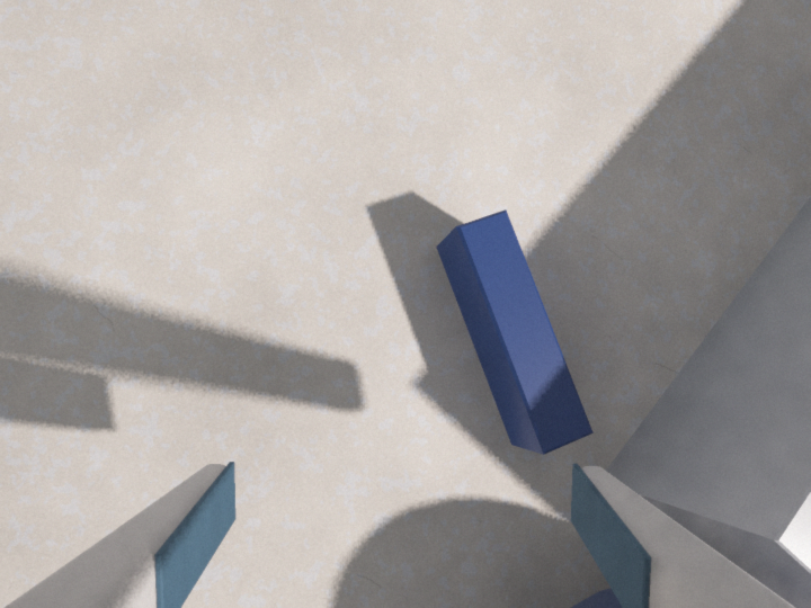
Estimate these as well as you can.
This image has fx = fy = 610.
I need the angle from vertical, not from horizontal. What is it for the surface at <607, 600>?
7 deg
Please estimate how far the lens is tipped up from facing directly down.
12 deg
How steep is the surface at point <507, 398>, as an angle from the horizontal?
90 deg
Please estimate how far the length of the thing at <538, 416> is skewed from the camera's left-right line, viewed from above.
69 deg
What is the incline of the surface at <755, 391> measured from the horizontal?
90 deg
